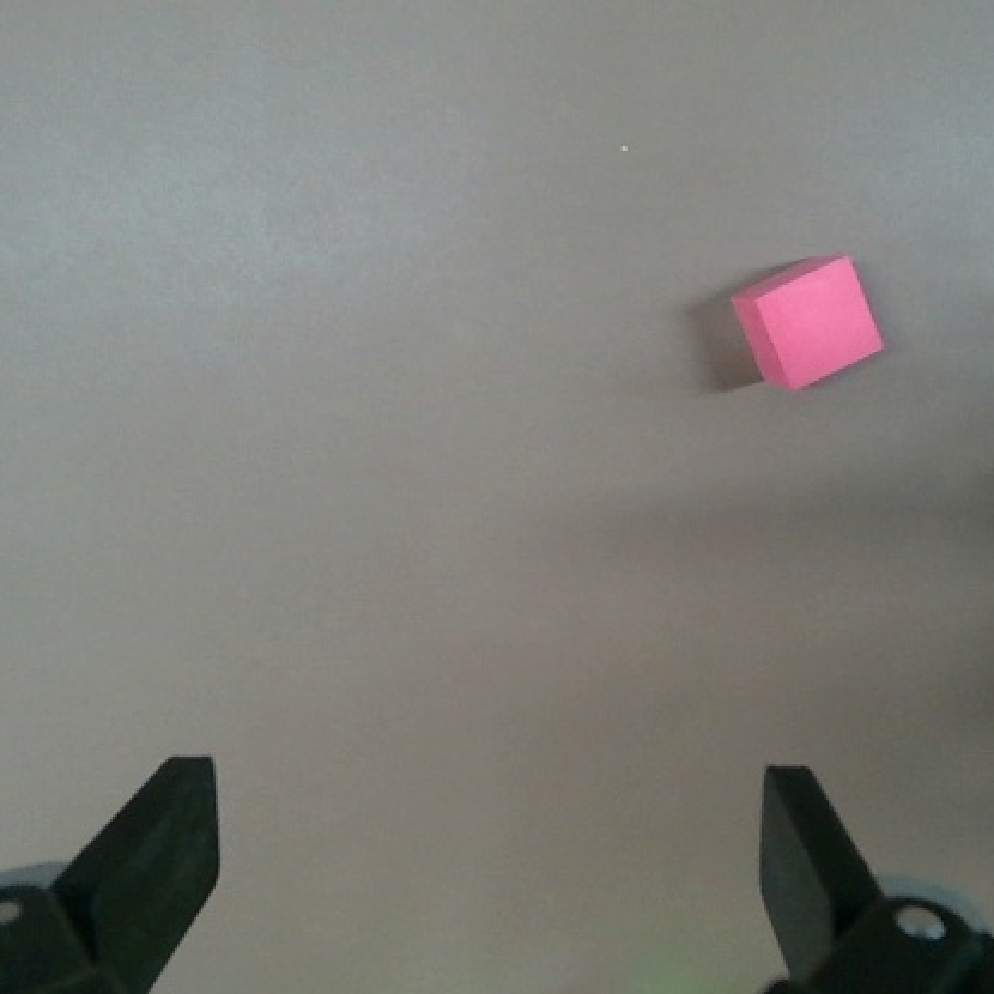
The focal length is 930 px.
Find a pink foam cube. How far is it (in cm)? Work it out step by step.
Pixel: (810, 326)
Edges: (751, 344), (865, 299)
Span in the image = √((865 - 751)² + (344 - 299)²) = 123 px
Physical span ≈ 6.9 cm
Depth = focal length × physical span / span in the image = 930 × 6.9 / 123 = 52.2 cm
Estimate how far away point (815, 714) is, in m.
0.648
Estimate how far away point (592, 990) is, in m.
0.686
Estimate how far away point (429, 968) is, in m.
0.678
